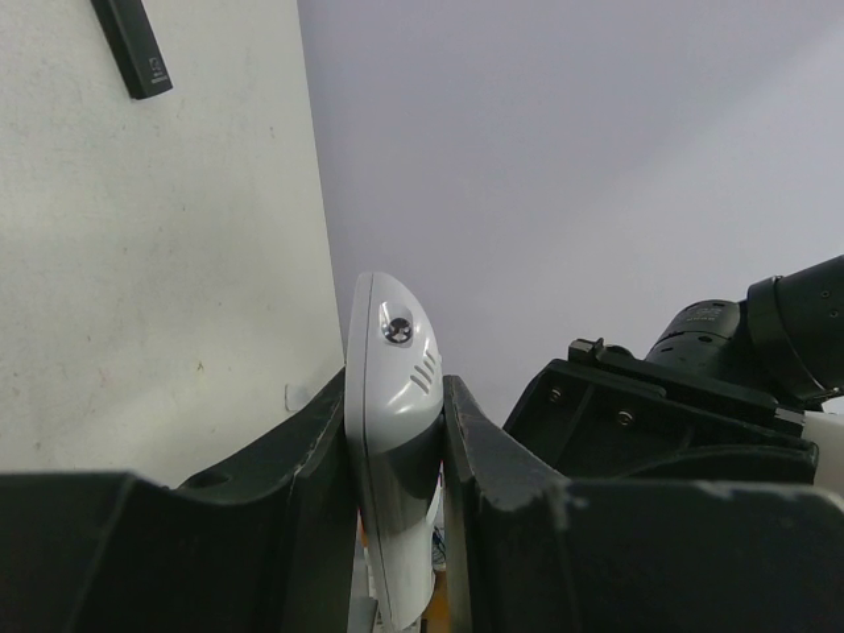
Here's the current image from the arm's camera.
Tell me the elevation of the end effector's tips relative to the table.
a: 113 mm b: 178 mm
b
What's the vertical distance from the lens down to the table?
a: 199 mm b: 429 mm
a
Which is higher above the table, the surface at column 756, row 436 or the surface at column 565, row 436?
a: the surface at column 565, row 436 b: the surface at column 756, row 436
b
